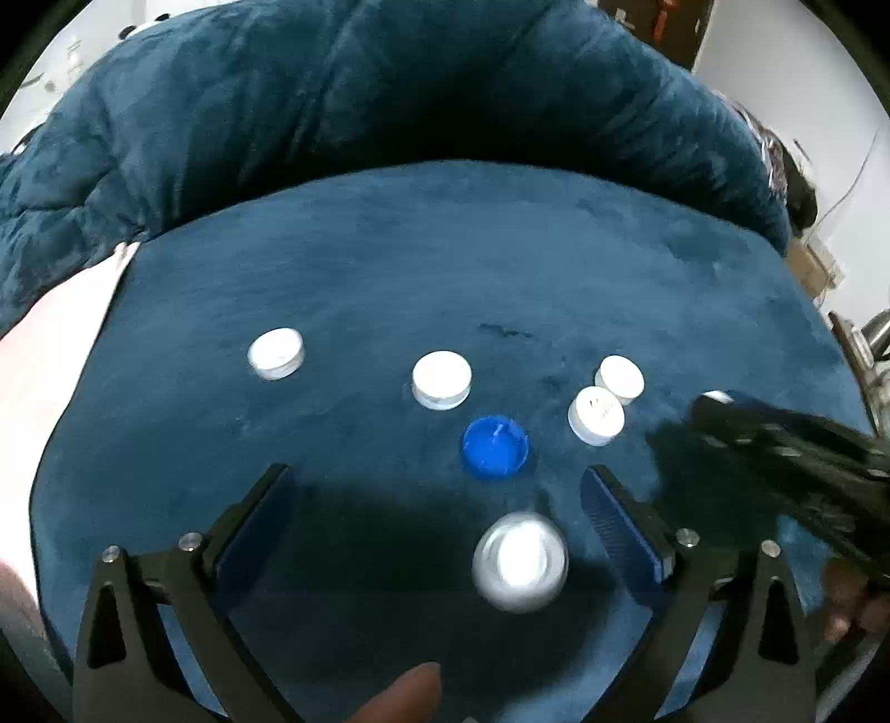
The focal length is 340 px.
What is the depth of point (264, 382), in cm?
17.5
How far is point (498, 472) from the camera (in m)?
0.147
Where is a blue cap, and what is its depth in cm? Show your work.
Pixel: (495, 442)
Endpoints: (495, 415), (495, 478)
Apparent span = 478 - 415 = 63 px
True span ≈ 3.0 cm
Depth = focal length * true span / apparent span = 340 * 3.0 / 63 = 16.2 cm
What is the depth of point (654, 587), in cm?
5.7
